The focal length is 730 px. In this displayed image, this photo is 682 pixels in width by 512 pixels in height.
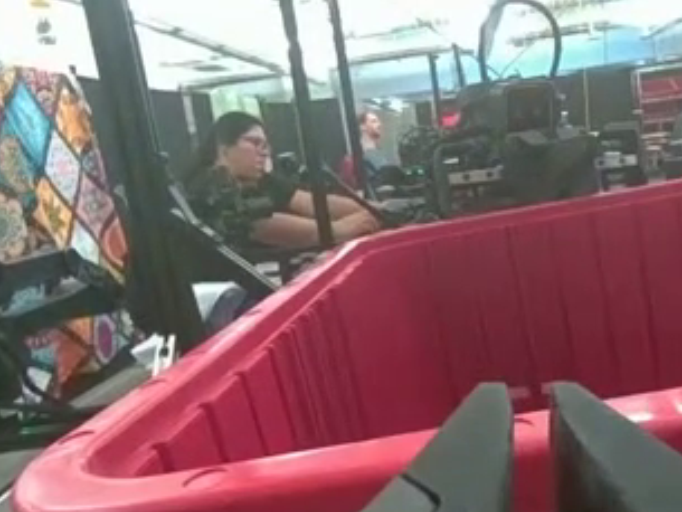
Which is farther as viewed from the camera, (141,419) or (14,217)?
(14,217)

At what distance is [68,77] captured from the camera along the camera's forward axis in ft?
14.649

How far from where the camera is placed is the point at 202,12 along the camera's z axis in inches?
183.27

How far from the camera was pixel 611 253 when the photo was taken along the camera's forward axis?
52.4 centimetres

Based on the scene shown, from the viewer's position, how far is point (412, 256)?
0.552 meters

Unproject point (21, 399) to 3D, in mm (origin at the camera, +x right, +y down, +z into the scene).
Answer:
(-366, 169, 914)

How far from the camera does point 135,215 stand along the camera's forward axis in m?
0.787

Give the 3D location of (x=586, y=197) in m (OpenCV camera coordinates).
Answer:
(0.185, -0.044, 0.531)

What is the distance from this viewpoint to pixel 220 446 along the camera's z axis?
0.250 m

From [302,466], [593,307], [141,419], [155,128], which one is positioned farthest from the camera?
[155,128]

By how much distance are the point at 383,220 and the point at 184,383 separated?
2.037 metres

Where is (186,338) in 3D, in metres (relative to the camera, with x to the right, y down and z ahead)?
(-0.159, 0.089, 0.811)

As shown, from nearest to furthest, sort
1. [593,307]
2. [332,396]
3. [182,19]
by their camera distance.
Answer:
[332,396], [593,307], [182,19]

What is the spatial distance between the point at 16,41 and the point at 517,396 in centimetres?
428.3

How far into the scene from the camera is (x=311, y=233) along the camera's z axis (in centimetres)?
225.7

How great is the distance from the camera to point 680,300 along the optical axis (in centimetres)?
51.8

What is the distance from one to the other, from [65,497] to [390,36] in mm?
4804

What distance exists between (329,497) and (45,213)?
4310 millimetres

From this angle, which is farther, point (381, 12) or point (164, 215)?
point (381, 12)

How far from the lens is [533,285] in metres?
0.543

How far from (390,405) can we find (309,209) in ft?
5.976

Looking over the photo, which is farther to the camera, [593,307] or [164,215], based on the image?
[164,215]

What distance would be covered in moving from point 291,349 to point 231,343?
5.2cm
